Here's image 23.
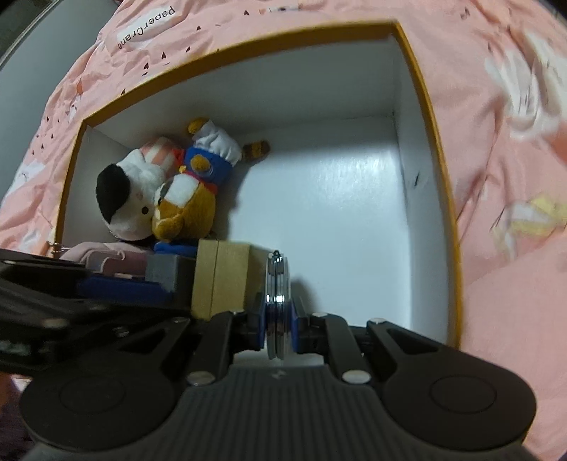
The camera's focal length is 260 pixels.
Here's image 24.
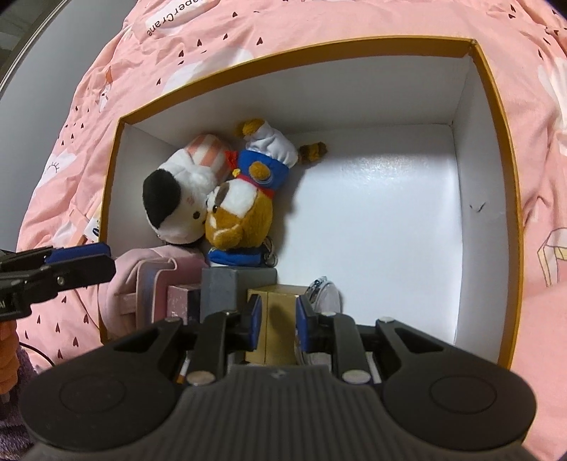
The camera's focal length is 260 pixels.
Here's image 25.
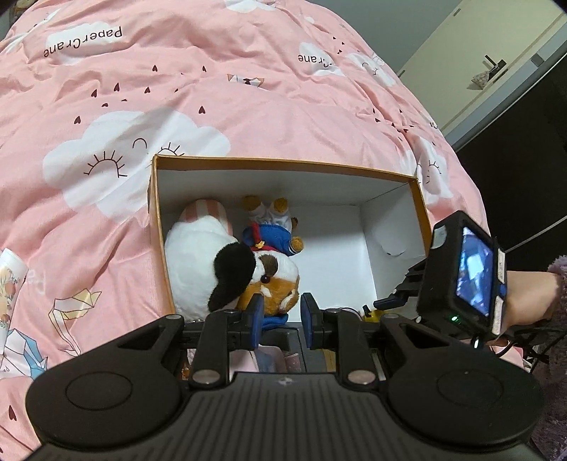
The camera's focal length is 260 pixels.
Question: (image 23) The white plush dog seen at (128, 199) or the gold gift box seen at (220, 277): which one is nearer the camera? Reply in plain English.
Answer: The gold gift box, by the look of it.

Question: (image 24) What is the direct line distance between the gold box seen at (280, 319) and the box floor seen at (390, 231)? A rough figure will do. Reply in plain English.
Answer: ~115 millimetres

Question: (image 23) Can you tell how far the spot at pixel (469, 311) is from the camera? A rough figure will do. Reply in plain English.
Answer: The camera is 151 millimetres from the spot at pixel (469, 311).

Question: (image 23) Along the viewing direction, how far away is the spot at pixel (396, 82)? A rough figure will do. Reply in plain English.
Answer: About 165 millimetres.

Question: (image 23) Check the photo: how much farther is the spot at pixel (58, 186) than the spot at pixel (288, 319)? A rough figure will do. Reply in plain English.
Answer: Estimated 247 millimetres.

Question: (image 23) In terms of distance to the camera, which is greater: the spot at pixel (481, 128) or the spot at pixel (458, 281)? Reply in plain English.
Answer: Probably the spot at pixel (481, 128).

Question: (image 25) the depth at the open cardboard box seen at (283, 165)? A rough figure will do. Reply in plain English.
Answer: Looks like 223 millimetres.

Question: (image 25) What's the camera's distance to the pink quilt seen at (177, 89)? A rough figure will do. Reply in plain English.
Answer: Roughly 365 millimetres from the viewpoint.

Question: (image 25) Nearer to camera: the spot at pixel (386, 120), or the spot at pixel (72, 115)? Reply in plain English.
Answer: The spot at pixel (72, 115) is closer.

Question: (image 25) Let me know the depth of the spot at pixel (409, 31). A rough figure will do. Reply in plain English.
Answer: The depth is 1593 millimetres.

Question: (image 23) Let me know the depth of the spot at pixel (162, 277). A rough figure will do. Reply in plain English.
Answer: I'd estimate 183 millimetres.

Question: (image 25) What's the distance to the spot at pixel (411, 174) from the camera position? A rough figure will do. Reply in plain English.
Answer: It's 477 millimetres away.

